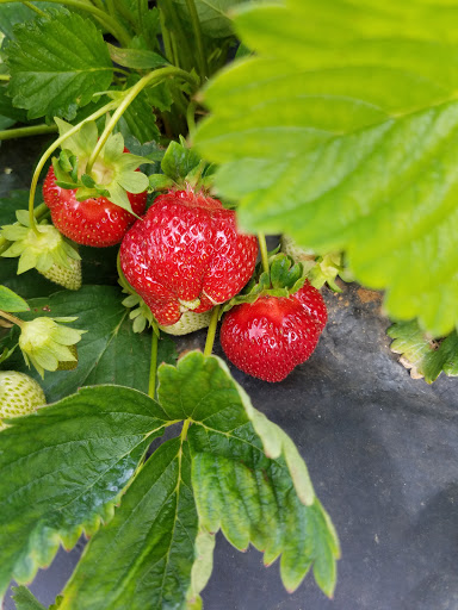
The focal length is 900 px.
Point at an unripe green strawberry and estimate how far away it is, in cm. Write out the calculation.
Position in the image: (189, 323)
Edges: (163, 331), (210, 316)
Size in pixels = sqrt((210 - 163)^2 + (331 - 316)^2) = 49 px
Real size: about 1.8 cm
Distance from the camera = focal length * real size / size in pixels = 900 * 1.8 / 49 = 33.1 cm
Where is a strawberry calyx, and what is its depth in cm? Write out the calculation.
Position in the image: (104, 168)
Edges: (55, 119), (144, 191)
Size in pixels = sqrt((144 - 55)^2 + (191 - 119)^2) = 114 px
Real size: about 3.6 cm
Distance from the camera = focal length * real size / size in pixels = 900 * 3.6 / 114 = 28.4 cm
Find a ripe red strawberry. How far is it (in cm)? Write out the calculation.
Position in the image: (186, 255)
Edges: (125, 278), (253, 236)
Size in pixels = sqrt((253 - 125)^2 + (278 - 236)^2) = 135 px
Real size: about 4.3 cm
Distance from the camera = focal length * real size / size in pixels = 900 * 4.3 / 135 = 28.7 cm
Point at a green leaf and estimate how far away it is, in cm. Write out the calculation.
Position in the image: (248, 473)
Edges: (179, 361), (327, 592)
Size in pixels = sqrt((327 - 179)^2 + (592 - 361)^2) = 274 px
Real size: about 8.1 cm
Distance from the camera = focal length * real size / size in pixels = 900 * 8.1 / 274 = 26.6 cm
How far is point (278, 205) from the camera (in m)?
0.20
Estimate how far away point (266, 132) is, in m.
0.20
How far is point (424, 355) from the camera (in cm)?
32.9
